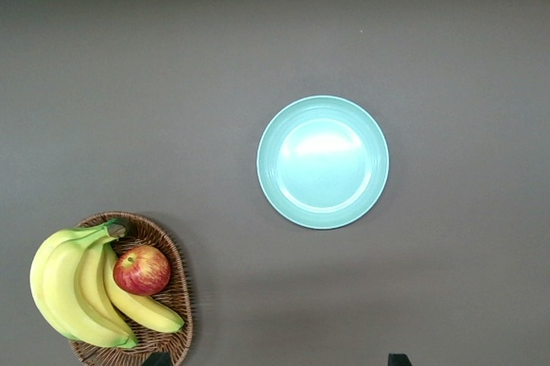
Which direction, right or left, gets the plate at [323, 156] over to the brown wicker basket at [115, 364]? left
Quick check: is the plate at [323, 156] less than 11 centimetres wide? Write 1 for yes and 0 for no. 0
Which way in the image, up or down, should the robot move the brown wicker basket at [115, 364] to put it at the plate at [323, 156]? up
